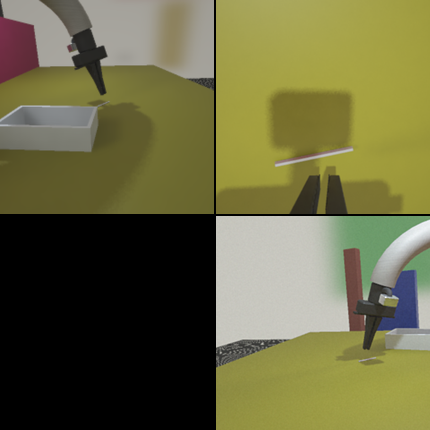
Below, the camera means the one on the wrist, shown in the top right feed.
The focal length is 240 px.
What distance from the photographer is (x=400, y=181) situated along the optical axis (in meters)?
0.221

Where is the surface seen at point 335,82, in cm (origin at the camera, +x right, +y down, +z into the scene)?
(0.9, -1.8, 17.8)

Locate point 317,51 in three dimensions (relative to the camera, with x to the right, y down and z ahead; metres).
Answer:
(-0.004, -0.039, 0.168)

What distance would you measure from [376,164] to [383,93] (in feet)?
0.210

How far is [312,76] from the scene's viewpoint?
0.174 m

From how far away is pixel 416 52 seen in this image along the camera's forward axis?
0.179 m

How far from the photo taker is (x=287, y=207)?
211 mm

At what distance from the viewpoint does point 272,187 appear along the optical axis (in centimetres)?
20.2

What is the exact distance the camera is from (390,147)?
0.677 ft

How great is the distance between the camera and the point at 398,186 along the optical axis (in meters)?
0.223

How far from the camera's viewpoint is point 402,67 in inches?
7.16

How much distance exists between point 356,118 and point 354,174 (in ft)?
0.170

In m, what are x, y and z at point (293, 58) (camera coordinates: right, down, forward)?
(-0.020, -0.033, 0.167)

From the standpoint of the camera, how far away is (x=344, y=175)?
20.9cm
